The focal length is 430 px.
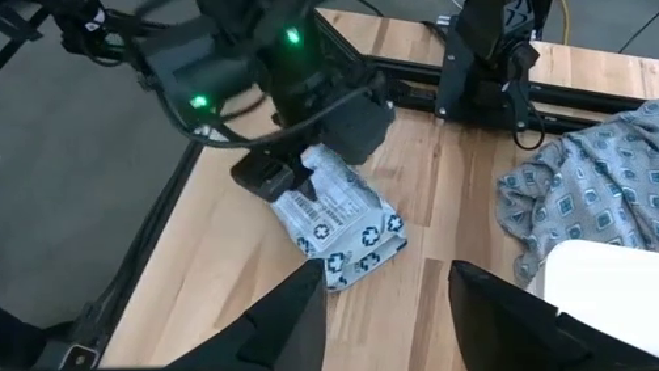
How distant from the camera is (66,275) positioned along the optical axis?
1460 millimetres

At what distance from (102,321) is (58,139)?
1610mm

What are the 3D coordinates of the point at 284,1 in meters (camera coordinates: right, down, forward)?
(-0.028, -0.117, 0.278)

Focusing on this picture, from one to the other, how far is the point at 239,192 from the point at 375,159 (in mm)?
182

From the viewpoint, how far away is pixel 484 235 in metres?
0.50

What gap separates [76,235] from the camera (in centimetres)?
154.4

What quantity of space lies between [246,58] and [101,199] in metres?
1.52

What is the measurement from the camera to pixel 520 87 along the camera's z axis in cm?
56.5

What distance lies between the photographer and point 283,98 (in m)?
0.36

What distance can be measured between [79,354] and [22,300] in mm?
1283

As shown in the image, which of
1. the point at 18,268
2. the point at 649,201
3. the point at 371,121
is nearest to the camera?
the point at 371,121

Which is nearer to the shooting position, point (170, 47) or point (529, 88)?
point (170, 47)

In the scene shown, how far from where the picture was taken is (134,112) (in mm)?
1846

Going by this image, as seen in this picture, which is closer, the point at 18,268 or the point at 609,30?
the point at 18,268

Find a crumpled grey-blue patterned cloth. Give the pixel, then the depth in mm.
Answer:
[636, 190], 428 mm

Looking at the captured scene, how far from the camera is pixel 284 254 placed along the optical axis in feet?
1.64

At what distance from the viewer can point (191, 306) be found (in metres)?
0.47

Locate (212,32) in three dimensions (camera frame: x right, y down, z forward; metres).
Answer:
(-0.081, -0.107, 0.306)
